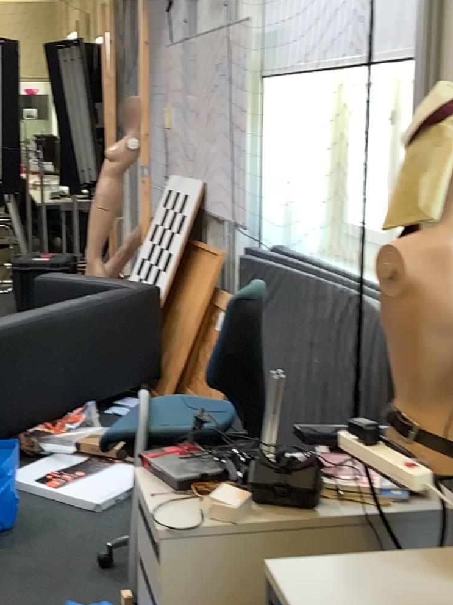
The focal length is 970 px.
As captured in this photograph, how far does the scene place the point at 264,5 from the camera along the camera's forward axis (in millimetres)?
4505

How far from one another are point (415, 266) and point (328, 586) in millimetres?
672

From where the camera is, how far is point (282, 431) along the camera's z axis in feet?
12.3

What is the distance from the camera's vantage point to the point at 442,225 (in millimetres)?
2070

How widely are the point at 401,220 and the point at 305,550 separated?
0.89 meters

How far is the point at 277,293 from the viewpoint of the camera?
427 centimetres

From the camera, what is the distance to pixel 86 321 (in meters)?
4.90

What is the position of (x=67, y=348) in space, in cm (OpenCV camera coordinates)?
(-79, 23, 482)

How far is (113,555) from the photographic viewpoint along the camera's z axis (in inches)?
138

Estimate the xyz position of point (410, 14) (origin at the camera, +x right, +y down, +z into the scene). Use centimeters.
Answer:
(60, -94, 323)

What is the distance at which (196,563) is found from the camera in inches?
94.6

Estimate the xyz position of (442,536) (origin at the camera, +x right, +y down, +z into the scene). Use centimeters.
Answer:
(48, 52, 223)

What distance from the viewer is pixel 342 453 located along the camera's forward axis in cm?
249

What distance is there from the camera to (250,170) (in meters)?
4.74
